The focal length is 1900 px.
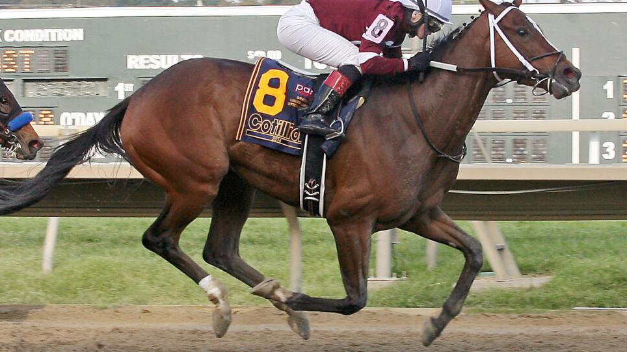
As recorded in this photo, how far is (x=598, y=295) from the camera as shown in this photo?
13.4 meters

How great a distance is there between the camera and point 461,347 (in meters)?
10.5

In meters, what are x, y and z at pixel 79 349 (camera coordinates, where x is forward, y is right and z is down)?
(10.26, -1.26, 0.94)

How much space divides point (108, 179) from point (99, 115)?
8.79m

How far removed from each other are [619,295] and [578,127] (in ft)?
4.01

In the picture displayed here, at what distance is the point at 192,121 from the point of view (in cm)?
1023

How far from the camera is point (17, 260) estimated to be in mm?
16431

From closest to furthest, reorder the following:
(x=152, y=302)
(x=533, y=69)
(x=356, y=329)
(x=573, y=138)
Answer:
(x=533, y=69)
(x=356, y=329)
(x=152, y=302)
(x=573, y=138)

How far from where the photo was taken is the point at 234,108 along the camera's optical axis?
10.2m

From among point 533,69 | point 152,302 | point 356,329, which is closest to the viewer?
point 533,69

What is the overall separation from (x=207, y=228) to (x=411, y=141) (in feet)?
33.4

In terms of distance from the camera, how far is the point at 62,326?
38.7ft

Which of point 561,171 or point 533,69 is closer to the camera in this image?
point 533,69

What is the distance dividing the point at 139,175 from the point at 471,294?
259 centimetres

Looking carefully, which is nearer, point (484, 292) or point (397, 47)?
point (397, 47)

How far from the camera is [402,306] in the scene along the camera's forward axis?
43.0 ft

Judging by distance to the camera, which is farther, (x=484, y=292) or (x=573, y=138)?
(x=573, y=138)

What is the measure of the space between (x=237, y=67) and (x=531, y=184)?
3.01 metres

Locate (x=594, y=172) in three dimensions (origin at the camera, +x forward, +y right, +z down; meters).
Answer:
(12.29, 1.81, -0.02)

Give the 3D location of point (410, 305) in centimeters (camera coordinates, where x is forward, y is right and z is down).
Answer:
(1312, 67, 89)

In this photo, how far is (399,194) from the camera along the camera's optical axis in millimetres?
9565

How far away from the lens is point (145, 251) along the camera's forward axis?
1723 centimetres

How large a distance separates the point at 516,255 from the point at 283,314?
4640 mm
